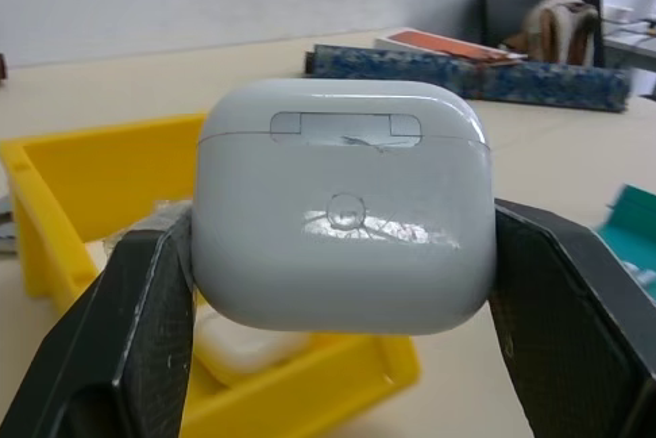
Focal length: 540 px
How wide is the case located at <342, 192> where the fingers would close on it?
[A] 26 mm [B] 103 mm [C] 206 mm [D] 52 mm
D
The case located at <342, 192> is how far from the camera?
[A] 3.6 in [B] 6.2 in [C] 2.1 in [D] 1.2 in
A
